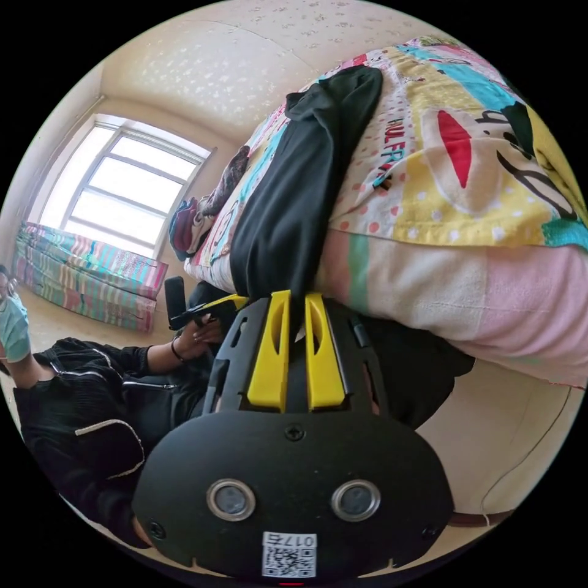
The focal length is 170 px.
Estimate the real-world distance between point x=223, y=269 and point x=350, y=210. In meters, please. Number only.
0.314
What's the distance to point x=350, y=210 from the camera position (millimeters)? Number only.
125
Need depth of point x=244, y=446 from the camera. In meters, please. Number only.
0.040
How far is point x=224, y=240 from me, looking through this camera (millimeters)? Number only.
382
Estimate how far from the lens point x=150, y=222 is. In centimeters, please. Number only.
126.6
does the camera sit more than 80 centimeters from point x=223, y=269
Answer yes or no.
No
